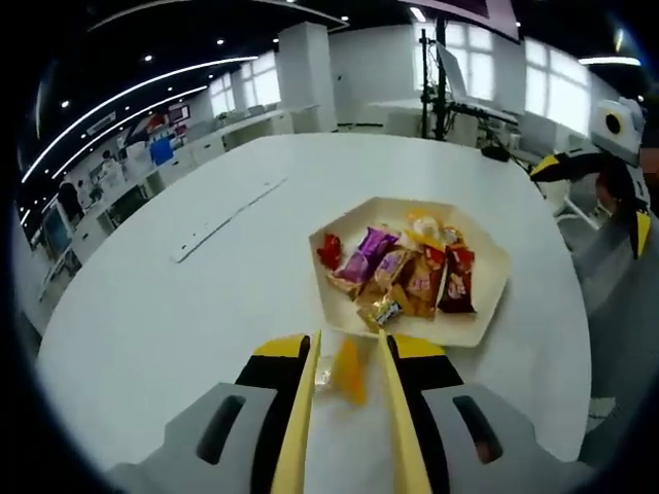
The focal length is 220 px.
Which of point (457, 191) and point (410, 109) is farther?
point (410, 109)

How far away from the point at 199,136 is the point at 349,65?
3.264m

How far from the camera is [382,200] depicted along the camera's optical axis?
0.954ft

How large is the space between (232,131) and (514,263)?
2.731 metres

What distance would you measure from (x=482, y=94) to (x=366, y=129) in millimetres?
2546

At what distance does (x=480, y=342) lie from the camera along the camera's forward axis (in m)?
0.155

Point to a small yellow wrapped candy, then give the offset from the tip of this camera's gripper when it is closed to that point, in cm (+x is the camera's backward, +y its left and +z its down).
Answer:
(350, 373), offset (-1.1, -0.6, 4.1)

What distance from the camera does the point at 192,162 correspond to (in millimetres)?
1655

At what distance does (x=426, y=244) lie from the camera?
0.751ft

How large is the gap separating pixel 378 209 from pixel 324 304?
0.166 metres

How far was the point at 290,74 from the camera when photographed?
3.183m

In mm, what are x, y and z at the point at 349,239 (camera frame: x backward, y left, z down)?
(-270, -5, -6)

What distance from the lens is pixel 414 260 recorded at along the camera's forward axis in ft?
0.701

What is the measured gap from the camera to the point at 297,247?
28.1cm

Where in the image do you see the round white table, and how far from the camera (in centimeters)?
(175,309), 21.1 centimeters

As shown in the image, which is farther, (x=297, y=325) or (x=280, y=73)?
(x=280, y=73)

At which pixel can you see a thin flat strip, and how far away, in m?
[227, 218], 0.361 m

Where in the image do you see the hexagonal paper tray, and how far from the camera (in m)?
[469,331], 0.151 m

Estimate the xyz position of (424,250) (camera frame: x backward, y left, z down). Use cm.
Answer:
(-22.3, -8.5, 0.7)

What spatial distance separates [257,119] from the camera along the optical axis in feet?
7.830

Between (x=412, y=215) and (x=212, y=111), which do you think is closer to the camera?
(x=412, y=215)
